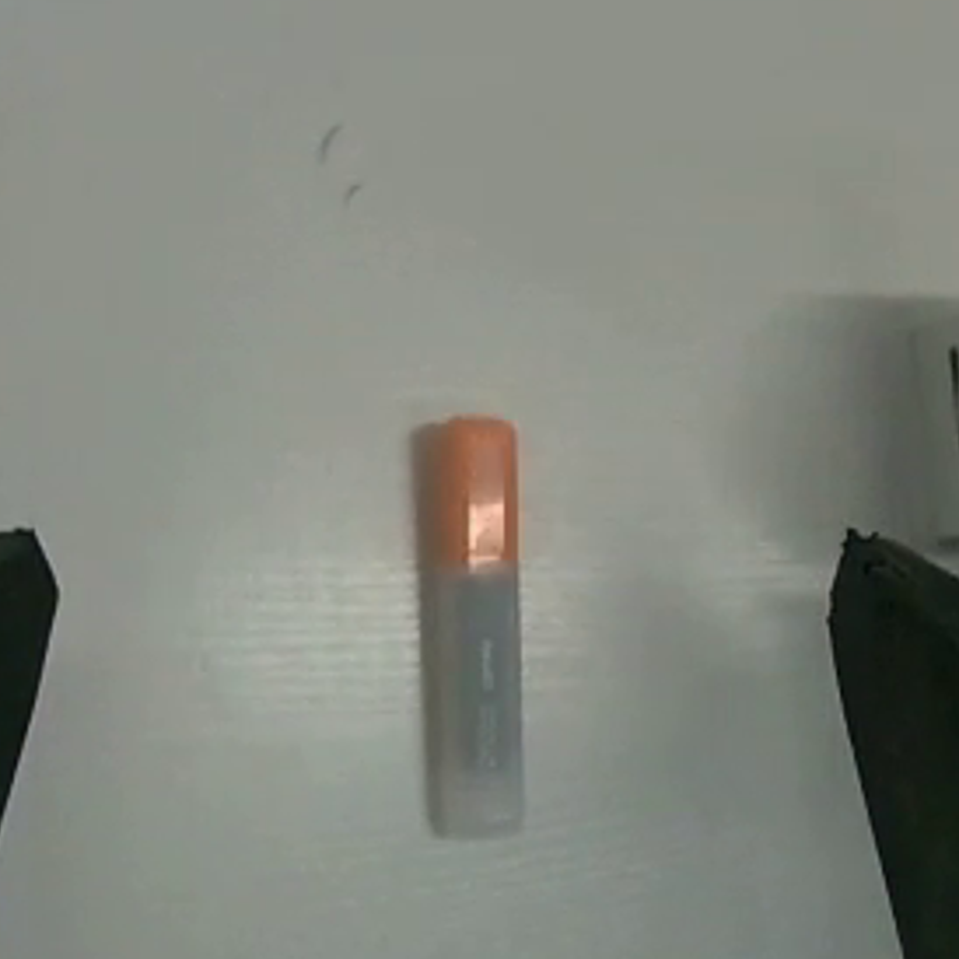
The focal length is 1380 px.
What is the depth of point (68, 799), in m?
0.352
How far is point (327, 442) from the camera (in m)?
0.394
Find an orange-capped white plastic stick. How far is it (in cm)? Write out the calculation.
Pixel: (470, 533)
Endpoints: (468, 418), (477, 834)
Apparent span = √((477 - 468)² + (834 - 418)²) = 416 px
True span ≈ 11.7 cm
Distance = focal length · true span / apparent span = 1380 · 11.7 / 416 = 38.8 cm
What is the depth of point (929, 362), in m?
0.468
